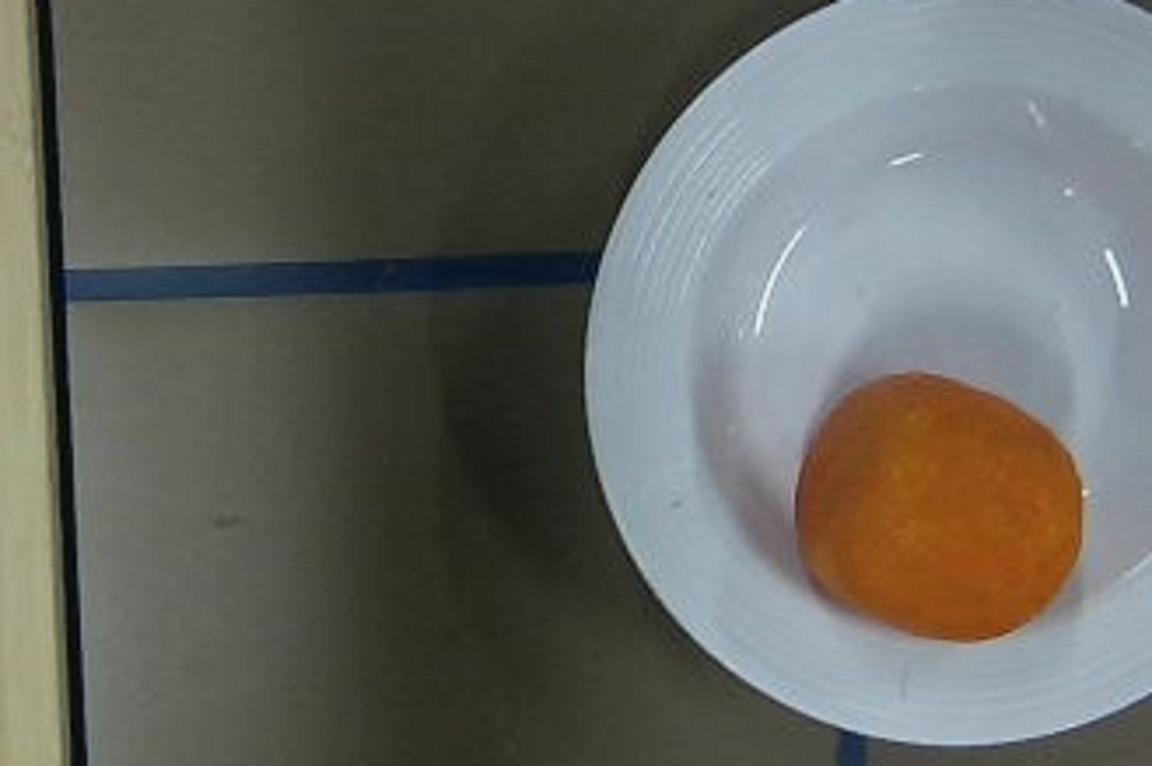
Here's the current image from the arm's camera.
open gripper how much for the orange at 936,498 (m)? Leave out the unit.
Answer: 0.077
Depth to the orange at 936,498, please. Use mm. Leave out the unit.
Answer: 431
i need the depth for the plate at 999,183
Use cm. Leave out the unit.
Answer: 48.1
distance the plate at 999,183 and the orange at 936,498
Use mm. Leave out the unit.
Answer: 108
